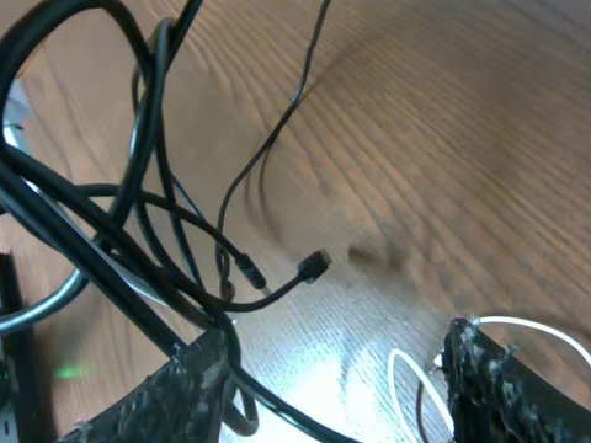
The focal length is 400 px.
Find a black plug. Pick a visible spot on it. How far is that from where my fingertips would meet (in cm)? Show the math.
Where the fingertips would meet: at (321, 366), depth ~ 9.5 cm
Black plug: at (314, 265), depth ~ 30.5 cm
Forward = object depth - fingertip depth = 30.5 - 9.5 = 21.0 cm
Right of the fingertips ~ -0.6 cm
Down from the fingertips ~ 0.0 cm
Total distance = sqrt(forward**2 + right**2 + down**2) = sqrt(21.0**2 + (-0.6)**2 + 0.0**2) = 21.0 cm
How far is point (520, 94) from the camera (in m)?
0.27
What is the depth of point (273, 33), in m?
0.42
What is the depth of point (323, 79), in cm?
36.5
